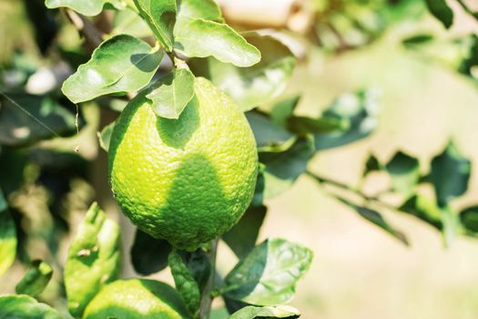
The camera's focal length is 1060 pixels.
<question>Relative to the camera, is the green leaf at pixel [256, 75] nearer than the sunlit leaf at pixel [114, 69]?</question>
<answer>No.</answer>
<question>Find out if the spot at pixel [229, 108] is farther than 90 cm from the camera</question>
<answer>No.</answer>
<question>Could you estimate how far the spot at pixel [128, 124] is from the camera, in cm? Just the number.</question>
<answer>45.1</answer>
